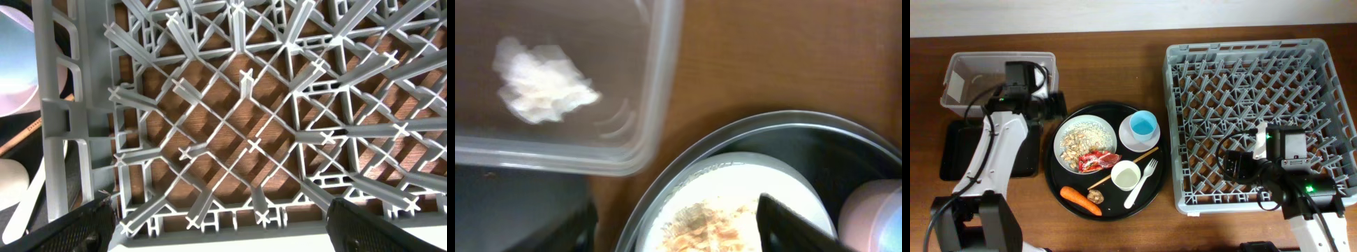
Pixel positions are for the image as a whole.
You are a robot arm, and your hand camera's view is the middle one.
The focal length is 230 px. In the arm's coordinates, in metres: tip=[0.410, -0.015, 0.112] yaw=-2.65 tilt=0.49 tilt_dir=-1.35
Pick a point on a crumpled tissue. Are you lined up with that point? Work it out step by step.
Crumpled tissue: at (542, 81)
Spot straight below the gripper: (659, 164)
Offset right in the picture: about -0.105 m
Offset up in the picture: about 0.075 m
Picture right, in the arm's axes = (cos(yaw), sin(yaw)) = (cos(-2.65), sin(-2.65)) = (-0.882, -0.472)
Picture up, in the arm's axes = (-sin(yaw), cos(yaw)) = (0.472, -0.882)
Move = offset right * picture right + offset up * picture up = -0.105 * (-0.882, -0.472) + 0.075 * (0.472, -0.882) = (0.128, -0.017) m
New position = tip + move = (0.410, -0.015) + (0.128, -0.017) = (0.538, -0.032) m
Length of the move = sqrt(0.128^2 + (-0.017)^2) = 0.129 m
Lined up (within 0.02 m)? 0.129 >= 0.02, so no
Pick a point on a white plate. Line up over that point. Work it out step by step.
White plate: at (749, 179)
Spot straight below the gripper: (659, 164)
Offset right in the picture: about 0.082 m
Offset up in the picture: about -0.012 m
Picture right, in the arm's axes = (cos(yaw), sin(yaw)) = (cos(-2.65), sin(-2.65)) = (-0.882, -0.472)
Picture up, in the arm's axes = (-sin(yaw), cos(yaw)) = (0.472, -0.882)
Move = offset right * picture right + offset up * picture up = 0.082 * (-0.882, -0.472) + (-0.012) * (0.472, -0.882) = (-0.078, -0.028) m
New position = tip + move = (0.410, -0.015) + (-0.078, -0.028) = (0.332, -0.043) m
Length of the move = sqrt((-0.078)^2 + (-0.028)^2) = 0.083 m
Lined up before moving (within 0.02 m)? 0.083 >= 0.02, so no
